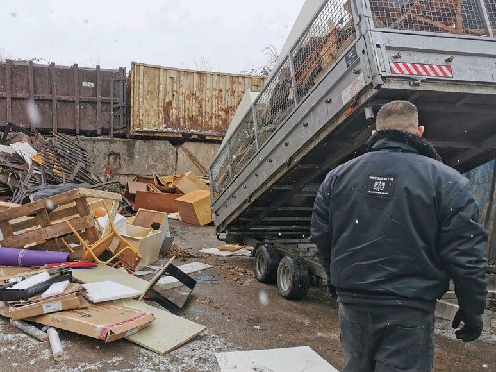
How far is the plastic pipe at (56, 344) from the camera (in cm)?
324.0
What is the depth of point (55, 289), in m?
3.719
